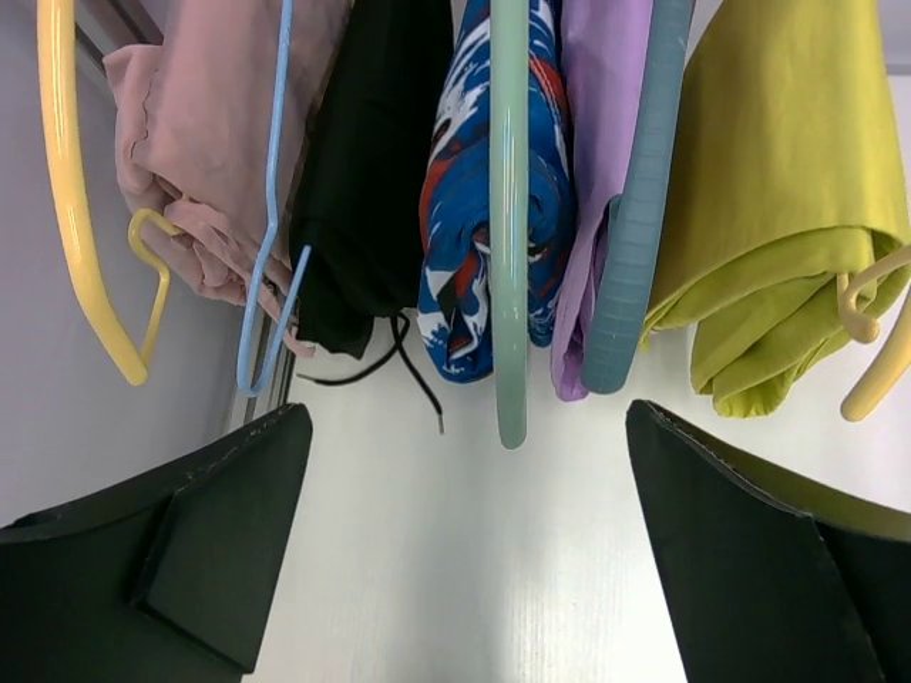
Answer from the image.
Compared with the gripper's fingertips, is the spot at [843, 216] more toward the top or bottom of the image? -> Top
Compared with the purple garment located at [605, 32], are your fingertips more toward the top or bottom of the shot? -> Bottom
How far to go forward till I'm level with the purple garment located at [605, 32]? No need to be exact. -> Roughly 0.19 metres
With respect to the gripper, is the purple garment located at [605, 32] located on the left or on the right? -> Right
